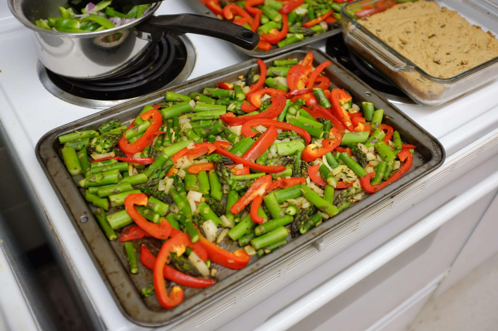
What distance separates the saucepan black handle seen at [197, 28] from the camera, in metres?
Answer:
Roughly 0.650 m.
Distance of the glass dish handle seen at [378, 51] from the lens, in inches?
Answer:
Roughly 28.1 in.
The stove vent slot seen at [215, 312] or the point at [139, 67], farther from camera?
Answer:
The point at [139, 67].
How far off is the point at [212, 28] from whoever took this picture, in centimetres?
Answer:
Roughly 64.5 cm.
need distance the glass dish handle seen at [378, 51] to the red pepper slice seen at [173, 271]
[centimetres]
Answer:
Roughly 39.8 cm.
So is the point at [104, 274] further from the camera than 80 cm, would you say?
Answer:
Nope.
